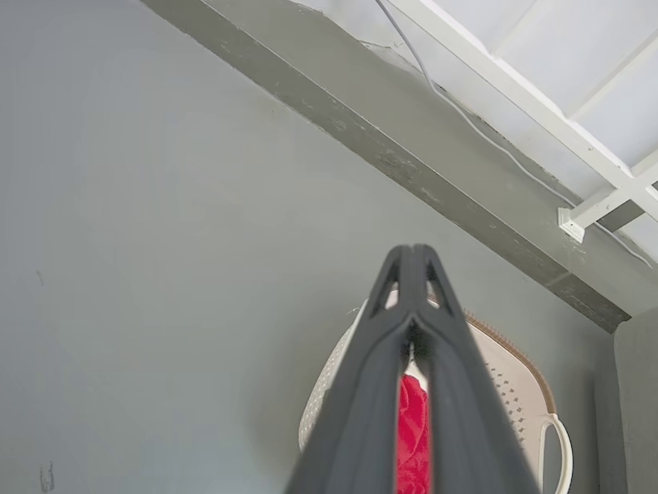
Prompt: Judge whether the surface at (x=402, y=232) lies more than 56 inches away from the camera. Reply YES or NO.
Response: NO

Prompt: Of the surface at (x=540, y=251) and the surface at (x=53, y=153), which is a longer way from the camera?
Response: surface at (x=540, y=251)

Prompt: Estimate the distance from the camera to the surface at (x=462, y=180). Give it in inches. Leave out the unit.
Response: 30.4

